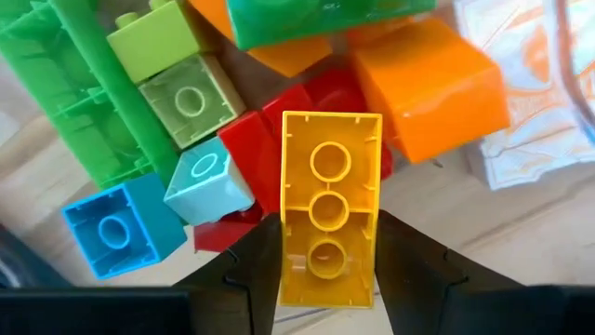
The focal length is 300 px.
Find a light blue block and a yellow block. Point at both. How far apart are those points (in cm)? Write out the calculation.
Light blue block: at (126, 228), depth ~ 12.0 cm
Yellow block: at (331, 140), depth ~ 9.9 cm
Gap in the image plane ~ 8.6 cm
Depth gap = 12.0 - 9.9 = 2.1 cm
Straight-line distance = sqrt(gap in the image plane**2 + depth gap**2) = sqrt(8.6**2 + 2.1**2) = 8.9 cm
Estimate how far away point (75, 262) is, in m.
0.202
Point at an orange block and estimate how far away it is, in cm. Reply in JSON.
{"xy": [432, 84], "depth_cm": 9.8}
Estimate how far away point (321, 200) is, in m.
0.100
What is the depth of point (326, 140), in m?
0.099
